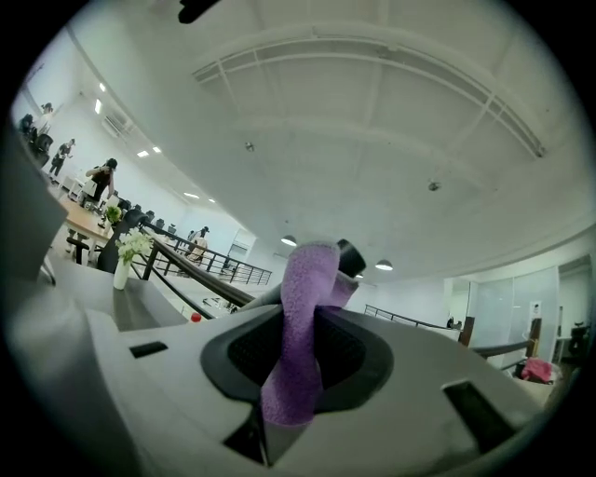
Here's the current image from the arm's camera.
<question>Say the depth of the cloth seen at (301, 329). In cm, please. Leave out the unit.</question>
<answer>9</answer>
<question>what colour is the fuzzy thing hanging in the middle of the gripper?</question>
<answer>It's purple.</answer>
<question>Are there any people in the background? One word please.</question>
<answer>Yes</answer>
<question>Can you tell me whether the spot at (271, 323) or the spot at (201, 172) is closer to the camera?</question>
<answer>spot at (271, 323)</answer>
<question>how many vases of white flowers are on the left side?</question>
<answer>just one</answer>
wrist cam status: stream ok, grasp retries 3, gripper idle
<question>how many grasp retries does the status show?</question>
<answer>3 retries</answer>
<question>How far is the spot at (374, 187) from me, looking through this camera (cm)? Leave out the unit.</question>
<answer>265</answer>
